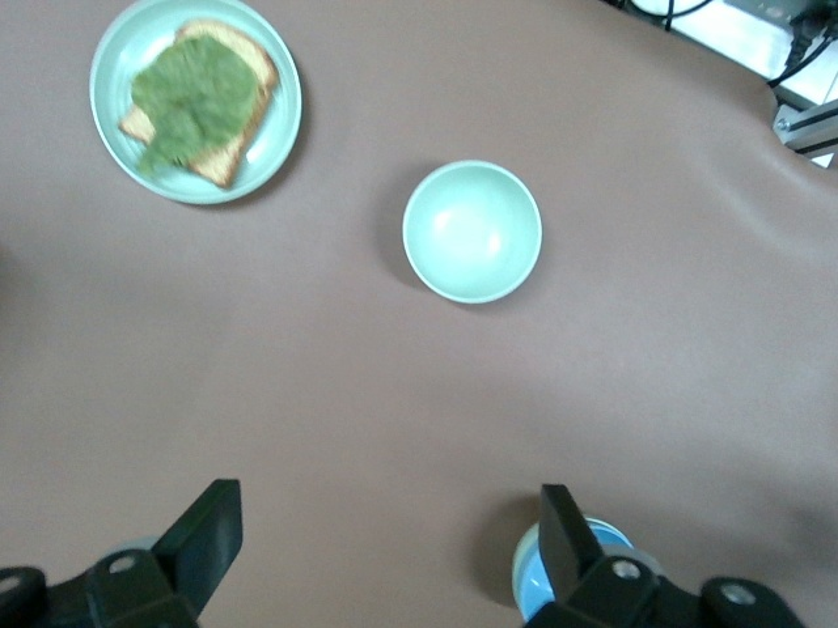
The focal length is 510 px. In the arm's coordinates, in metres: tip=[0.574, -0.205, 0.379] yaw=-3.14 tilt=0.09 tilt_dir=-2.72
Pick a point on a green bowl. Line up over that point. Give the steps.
Green bowl: pixel (519, 577)
Going straight down, the gripper lands at: (384, 360)
Offset right in the picture: about 0.130 m
Offset up in the picture: about -0.218 m
Picture right, in the arm's axes = (cos(yaw), sin(yaw)) = (cos(-3.14), sin(-3.14)) = (-1.000, -0.002)
Picture up, in the arm's axes = (-sin(yaw), cos(yaw)) = (0.002, -1.000)
Move = offset right * picture right + offset up * picture up = 0.130 * (-1.000, -0.002) + (-0.218) * (0.002, -1.000) = (-0.130, 0.218) m
Goal = tip + move = (0.574, -0.205) + (-0.130, 0.218) = (0.444, 0.013) m
Length of the move = sqrt((-0.130)^2 + 0.218^2) = 0.254 m
Already lined up (within 0.02 m)? 0.254 >= 0.02, so no
